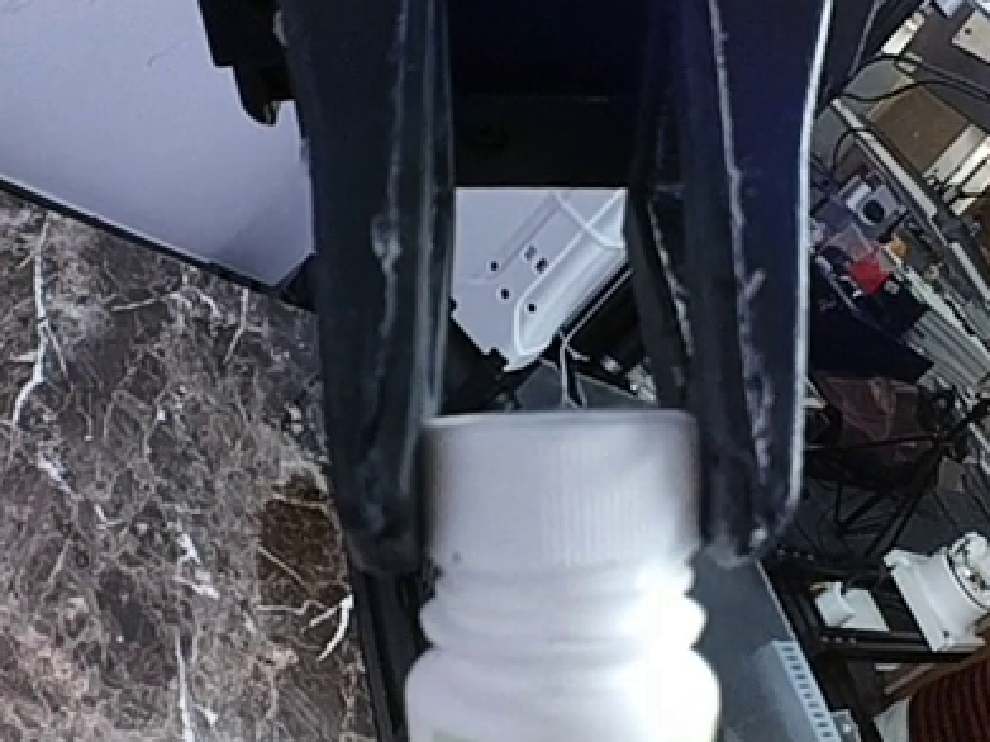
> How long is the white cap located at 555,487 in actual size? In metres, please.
0.022
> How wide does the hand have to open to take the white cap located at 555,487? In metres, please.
0.013
